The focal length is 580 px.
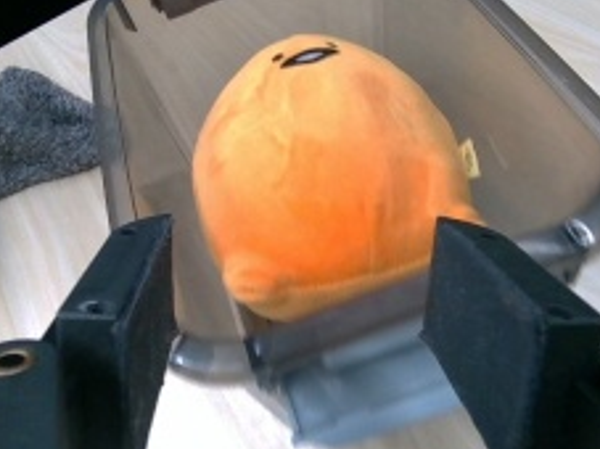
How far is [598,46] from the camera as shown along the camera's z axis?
0.388 metres

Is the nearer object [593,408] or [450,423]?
[593,408]

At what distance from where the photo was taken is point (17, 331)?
0.333 meters

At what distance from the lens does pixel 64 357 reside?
69 mm

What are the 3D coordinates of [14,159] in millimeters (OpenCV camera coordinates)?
(-203, -46, 390)

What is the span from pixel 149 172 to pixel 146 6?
0.376 feet

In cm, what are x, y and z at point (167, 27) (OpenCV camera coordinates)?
(-7.5, -11.1, 31.5)

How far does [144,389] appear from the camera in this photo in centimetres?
8.0

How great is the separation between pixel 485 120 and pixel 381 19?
108mm

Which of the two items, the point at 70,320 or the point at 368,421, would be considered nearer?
the point at 70,320

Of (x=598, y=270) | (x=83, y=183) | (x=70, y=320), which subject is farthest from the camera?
(x=83, y=183)

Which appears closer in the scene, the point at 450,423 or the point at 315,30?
the point at 450,423

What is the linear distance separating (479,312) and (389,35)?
0.266 metres

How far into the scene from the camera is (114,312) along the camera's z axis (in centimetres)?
7.1

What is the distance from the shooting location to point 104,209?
37.9 centimetres

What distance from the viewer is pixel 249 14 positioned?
329mm

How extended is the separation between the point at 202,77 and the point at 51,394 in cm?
30.5

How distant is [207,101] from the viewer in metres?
0.354

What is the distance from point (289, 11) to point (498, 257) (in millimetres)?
281

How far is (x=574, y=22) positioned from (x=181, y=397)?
354 mm

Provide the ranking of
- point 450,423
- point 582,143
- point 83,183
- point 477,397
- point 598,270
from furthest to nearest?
point 83,183, point 598,270, point 450,423, point 582,143, point 477,397

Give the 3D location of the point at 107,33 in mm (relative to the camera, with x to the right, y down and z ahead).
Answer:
(-95, -94, 272)

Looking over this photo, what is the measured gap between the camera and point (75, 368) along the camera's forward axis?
0.070m
